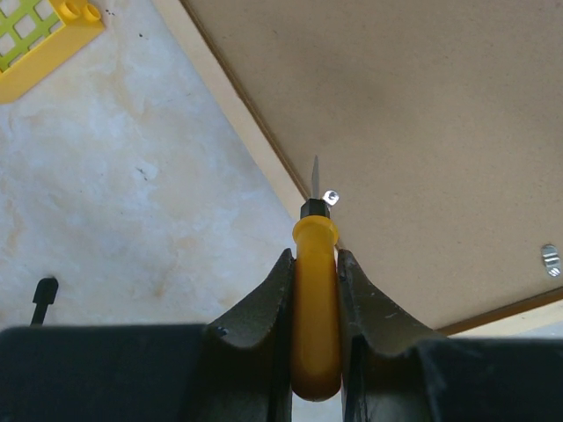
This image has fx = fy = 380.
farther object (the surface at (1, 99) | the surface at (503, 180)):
surface at (1, 99)
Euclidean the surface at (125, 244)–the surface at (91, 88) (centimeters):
11.7
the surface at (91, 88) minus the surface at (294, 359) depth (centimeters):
16.4
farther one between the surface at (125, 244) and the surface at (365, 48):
surface at (125, 244)
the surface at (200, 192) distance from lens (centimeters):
27.3
